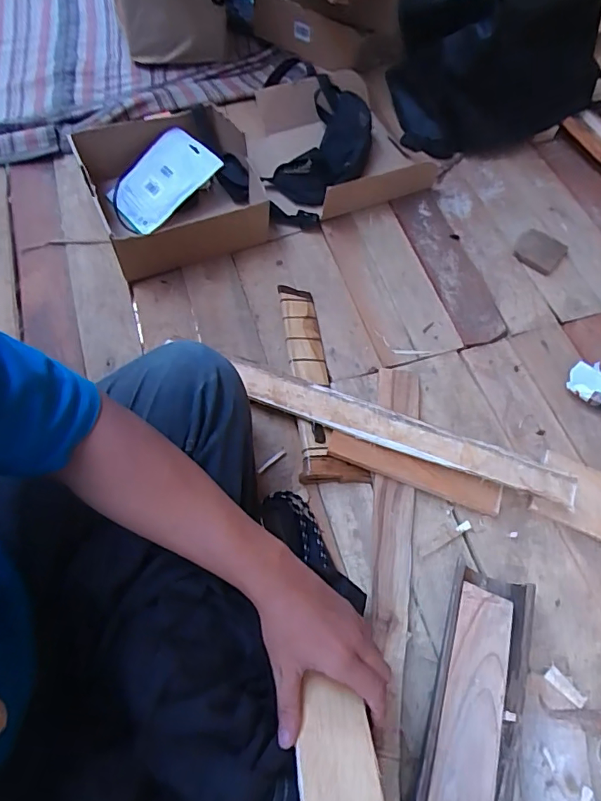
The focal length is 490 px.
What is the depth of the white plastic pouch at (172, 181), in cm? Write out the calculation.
Edges: (120, 222), (201, 142)
Actual size ≈ 20.2 cm
Size in pixels = √((201 − 120)² + (222 − 142)²) = 114 px
Distance from the camera = focal length × actual size ÷ size in pixels = 490 × 20.2 ÷ 114 = 86.8 cm
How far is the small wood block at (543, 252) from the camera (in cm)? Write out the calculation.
Edges: (517, 239), (560, 263)
Actual size ≈ 8.8 cm
Size in pixels = √((560 − 517)² + (263 − 239)²) = 49 px
Distance from the camera = focal length × actual size ÷ size in pixels = 490 × 8.8 ÷ 49 = 88.0 cm
